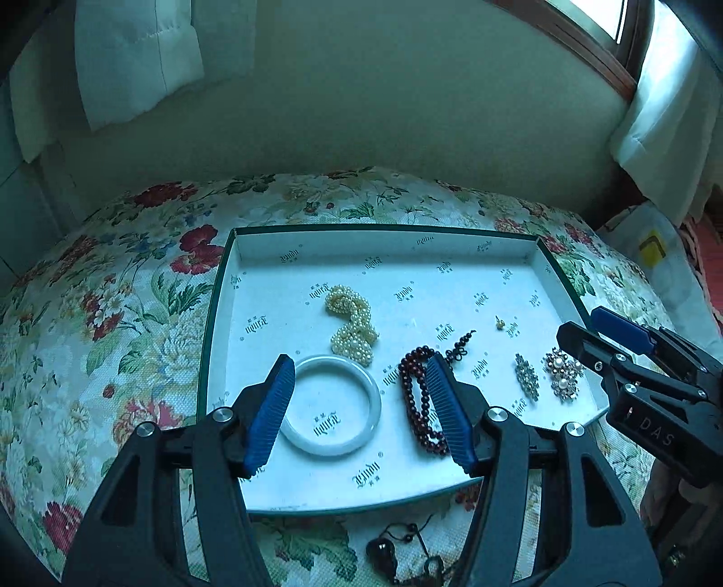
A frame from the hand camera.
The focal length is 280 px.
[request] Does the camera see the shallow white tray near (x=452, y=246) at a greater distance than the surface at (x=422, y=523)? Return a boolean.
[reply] true
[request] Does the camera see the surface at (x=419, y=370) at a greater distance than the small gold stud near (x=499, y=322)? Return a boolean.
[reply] false
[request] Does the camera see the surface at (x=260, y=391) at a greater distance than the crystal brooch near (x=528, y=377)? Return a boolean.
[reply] false
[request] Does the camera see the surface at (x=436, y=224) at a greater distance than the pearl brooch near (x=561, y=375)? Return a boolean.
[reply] true
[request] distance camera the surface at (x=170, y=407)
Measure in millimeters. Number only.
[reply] 150
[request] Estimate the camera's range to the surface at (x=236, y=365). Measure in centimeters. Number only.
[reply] 17.9
